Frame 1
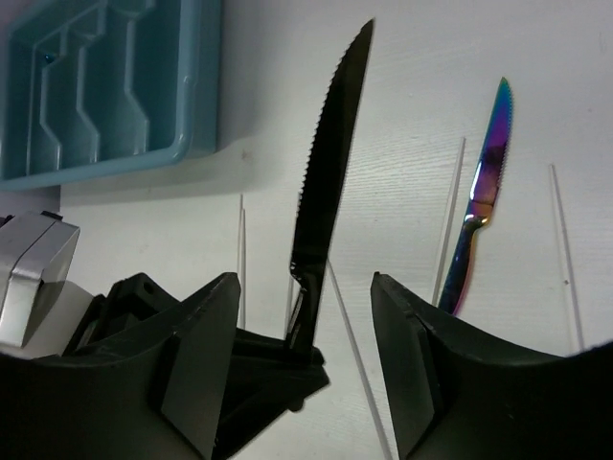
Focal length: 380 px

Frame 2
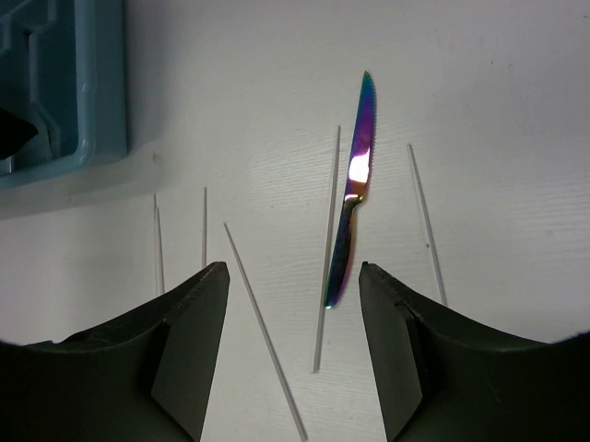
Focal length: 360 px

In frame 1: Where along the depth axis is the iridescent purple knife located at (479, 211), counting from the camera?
0.300m or so.
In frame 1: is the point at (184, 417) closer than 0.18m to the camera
yes
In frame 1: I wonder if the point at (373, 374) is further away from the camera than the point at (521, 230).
yes
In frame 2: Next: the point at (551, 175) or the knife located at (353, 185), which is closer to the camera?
The closer one is the point at (551, 175).
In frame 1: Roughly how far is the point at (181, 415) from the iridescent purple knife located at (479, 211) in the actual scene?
About 0.279m, straight-line.
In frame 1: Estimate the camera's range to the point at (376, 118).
I'd estimate 0.357m.
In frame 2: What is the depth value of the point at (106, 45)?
Roughly 0.415m.
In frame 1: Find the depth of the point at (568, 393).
0.041m.
